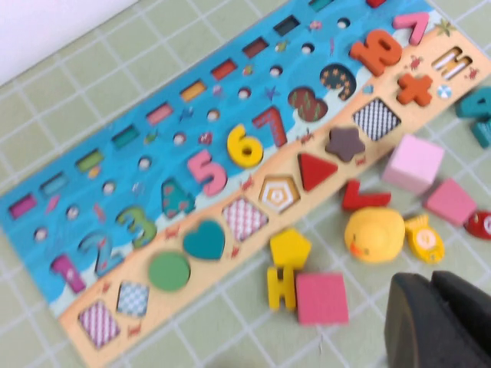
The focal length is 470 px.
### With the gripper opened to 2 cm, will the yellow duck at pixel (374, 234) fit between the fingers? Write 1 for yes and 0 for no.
0

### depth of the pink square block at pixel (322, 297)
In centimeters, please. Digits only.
35.6

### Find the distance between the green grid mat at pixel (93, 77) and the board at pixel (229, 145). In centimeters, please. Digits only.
16.1

